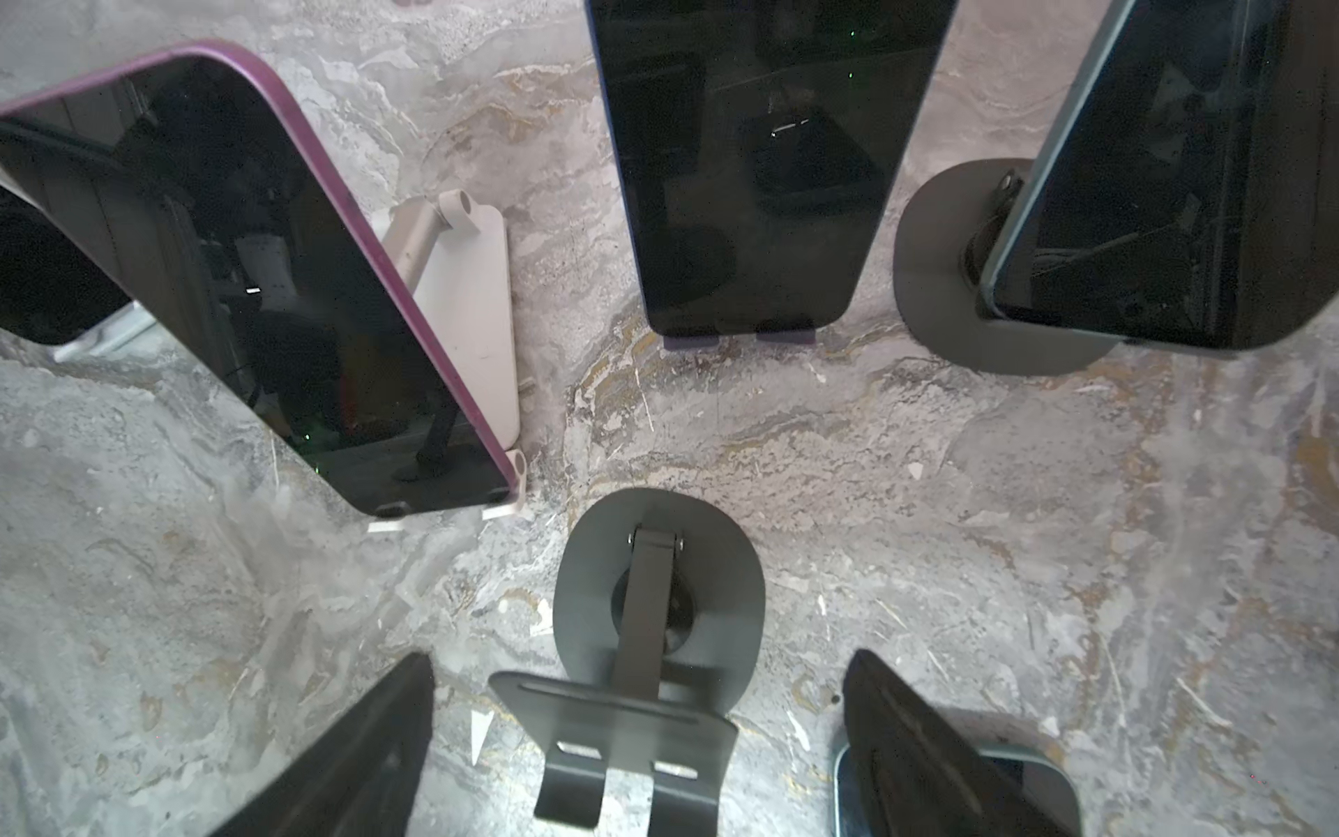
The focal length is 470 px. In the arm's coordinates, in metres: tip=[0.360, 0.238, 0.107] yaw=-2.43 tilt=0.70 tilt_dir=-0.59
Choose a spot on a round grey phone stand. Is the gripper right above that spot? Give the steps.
Round grey phone stand: pixel (657, 597)
Where the gripper would land: (682, 600)
Offset right in the picture ≈ -0.006 m
Offset up in the picture ≈ 0.004 m
Picture right, in the arm's axes = (cos(yaw), sin(yaw)) = (cos(-2.43), sin(-2.43)) = (-0.757, -0.653)
Picture up, in the arm's axes = (-sin(yaw), cos(yaw)) = (0.653, -0.757)
Move = offset right × picture right + offset up × picture up = -0.006 × (-0.757, -0.653) + 0.004 × (0.653, -0.757) = (0.007, 0.001) m
Target = tip + move = (0.360, 0.238) + (0.007, 0.001) = (0.367, 0.239) m
Distance to move = √(0.007² + 0.001²) = 0.007 m
Lined up (within 0.02 m)? 0.007 < 0.02, so yes
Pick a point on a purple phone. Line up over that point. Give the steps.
Purple phone: pixel (164, 161)
Where the gripper would land: (682, 600)
Offset right in the picture ≈ -0.099 m
Offset up in the picture ≈ 0.103 m
Picture right, in the arm's axes = (cos(yaw), sin(yaw)) = (cos(-2.43), sin(-2.43)) = (-0.757, -0.653)
Picture up, in the arm's axes = (-sin(yaw), cos(yaw)) = (0.653, -0.757)
Move = offset right × picture right + offset up × picture up = -0.099 × (-0.757, -0.653) + 0.103 × (0.653, -0.757) = (0.142, -0.013) m
Target = tip + move = (0.360, 0.238) + (0.142, -0.013) = (0.502, 0.225) m
Distance to move = √(0.142² + (-0.013)²) = 0.143 m
Lined up already (within 0.02 m)? 0.143 ≥ 0.02, so no
